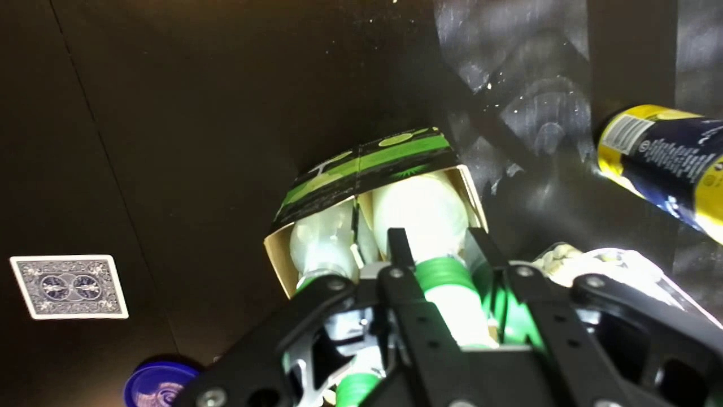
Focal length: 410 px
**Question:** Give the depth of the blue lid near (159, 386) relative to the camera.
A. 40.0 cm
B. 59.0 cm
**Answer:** A.

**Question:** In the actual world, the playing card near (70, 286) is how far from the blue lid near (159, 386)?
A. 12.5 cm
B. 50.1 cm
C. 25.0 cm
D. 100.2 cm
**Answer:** A.

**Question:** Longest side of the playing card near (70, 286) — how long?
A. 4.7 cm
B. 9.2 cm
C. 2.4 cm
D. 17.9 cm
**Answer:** B.

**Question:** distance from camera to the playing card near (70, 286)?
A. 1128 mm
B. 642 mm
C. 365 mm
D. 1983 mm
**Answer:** C.

